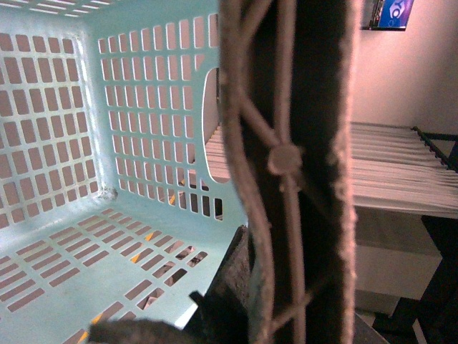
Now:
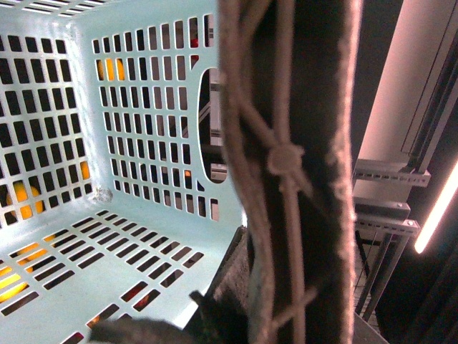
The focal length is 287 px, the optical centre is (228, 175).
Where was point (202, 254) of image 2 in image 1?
[206, 254]
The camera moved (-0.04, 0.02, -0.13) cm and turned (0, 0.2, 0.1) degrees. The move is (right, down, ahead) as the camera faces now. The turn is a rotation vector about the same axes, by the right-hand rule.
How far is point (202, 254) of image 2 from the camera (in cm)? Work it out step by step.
Same point in image 1: (206, 254)
Lens distortion: small
Corrected for the turn = (206, 254) rotated by (0, -0.2, -0.1) degrees = (205, 254)
Disparity in x = 205 - 202 = 3 px, too small to triangulate
Estimated depth ≈ 28.5 cm
